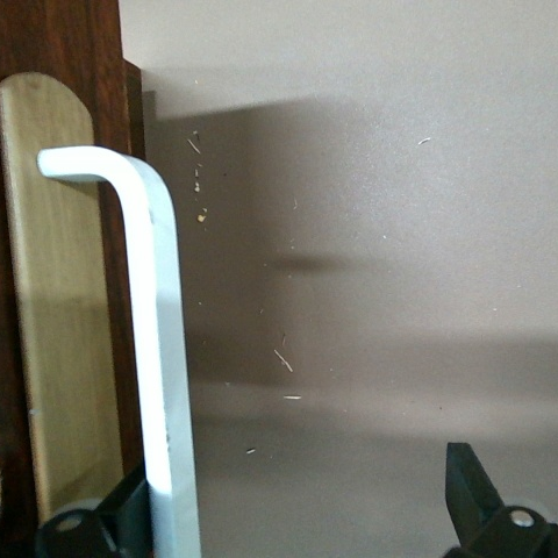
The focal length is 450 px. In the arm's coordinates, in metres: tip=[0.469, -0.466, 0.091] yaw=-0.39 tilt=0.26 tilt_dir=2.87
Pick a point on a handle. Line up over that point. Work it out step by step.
Handle: at (159, 373)
Going straight down, the gripper lands at: (369, 371)
Error right in the picture ≈ -0.026 m
Error up in the picture ≈ 0.045 m
Picture right, in the arm's axes = (cos(yaw), sin(yaw)) = (cos(-0.39), sin(-0.39)) = (0.925, -0.380)
Picture up, in the arm's axes = (-sin(yaw), cos(yaw)) = (0.380, 0.925)
Move = error right × picture right + error up × picture up = -0.026 × (0.925, -0.380) + 0.045 × (0.380, 0.925) = (-0.007, 0.052) m
Target = tip + move = (0.469, -0.466) + (-0.007, 0.052) = (0.462, -0.414) m
Length of the move = √((-0.007)² + 0.052²) = 0.052 m
Lined up before the move (within 0.02 m)? 0.052 ≥ 0.02, so no
